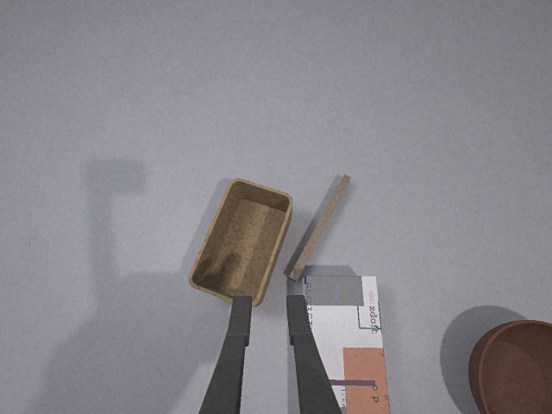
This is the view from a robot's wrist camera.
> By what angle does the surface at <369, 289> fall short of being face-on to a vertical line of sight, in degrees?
0°
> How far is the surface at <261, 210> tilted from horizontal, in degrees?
0°
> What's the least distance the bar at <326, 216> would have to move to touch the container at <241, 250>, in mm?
18 mm
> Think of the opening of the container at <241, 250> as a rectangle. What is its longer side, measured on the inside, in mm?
106 mm
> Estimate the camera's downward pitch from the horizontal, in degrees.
71°
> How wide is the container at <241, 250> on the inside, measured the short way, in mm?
61 mm
